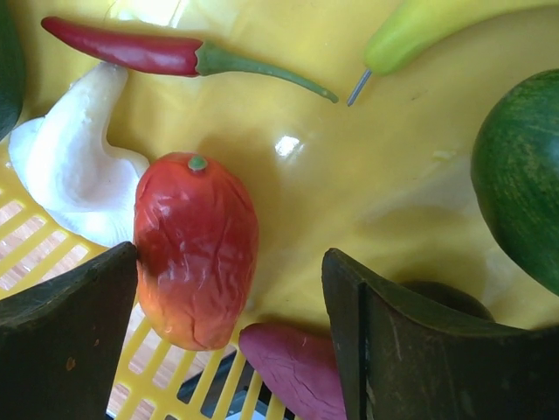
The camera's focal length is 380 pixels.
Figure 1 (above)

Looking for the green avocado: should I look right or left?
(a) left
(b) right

(b) right

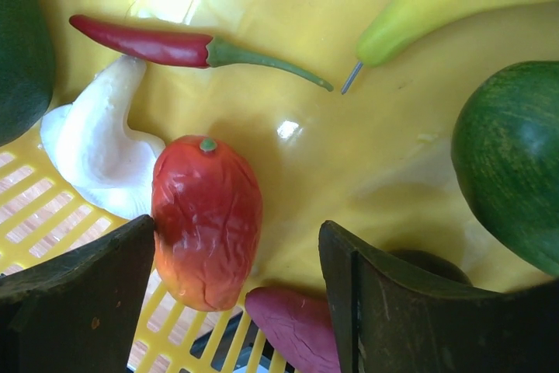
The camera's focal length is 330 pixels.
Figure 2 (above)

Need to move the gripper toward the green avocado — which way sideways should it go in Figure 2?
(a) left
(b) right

(b) right

